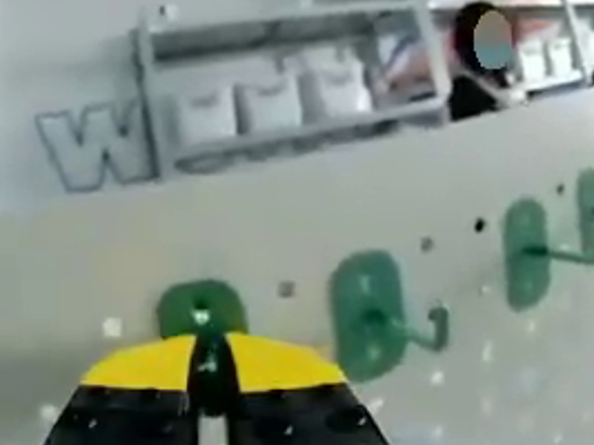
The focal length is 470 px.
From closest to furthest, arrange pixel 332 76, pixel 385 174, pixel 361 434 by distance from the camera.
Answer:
1. pixel 361 434
2. pixel 385 174
3. pixel 332 76

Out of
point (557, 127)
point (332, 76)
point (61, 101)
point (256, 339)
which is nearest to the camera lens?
point (256, 339)

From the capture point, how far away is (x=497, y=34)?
1466 millimetres

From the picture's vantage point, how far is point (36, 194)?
2258 millimetres

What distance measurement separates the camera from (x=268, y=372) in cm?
9.6

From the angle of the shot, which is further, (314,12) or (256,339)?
(314,12)

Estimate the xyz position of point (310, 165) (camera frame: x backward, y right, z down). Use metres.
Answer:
(-0.142, 0.004, -0.017)

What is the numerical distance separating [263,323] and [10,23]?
9.045 feet

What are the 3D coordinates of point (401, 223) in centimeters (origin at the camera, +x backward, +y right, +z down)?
(-15.5, 3.5, 0.1)

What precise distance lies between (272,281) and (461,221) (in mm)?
72

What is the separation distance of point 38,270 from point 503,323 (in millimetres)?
166

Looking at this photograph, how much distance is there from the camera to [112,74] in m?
2.349

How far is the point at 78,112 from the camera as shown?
2.304 metres

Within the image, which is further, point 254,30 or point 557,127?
point 254,30

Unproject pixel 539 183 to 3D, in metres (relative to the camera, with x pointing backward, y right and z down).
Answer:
(-0.178, 0.101, -0.010)

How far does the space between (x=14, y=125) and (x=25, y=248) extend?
2.564 m

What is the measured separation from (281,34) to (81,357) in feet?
8.188

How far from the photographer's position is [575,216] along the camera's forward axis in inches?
7.39

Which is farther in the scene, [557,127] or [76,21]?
[76,21]

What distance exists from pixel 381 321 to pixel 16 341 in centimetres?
11.3

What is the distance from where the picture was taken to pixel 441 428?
6.69 inches

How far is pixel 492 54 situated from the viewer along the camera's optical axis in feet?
4.847

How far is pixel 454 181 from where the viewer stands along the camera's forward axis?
0.161m
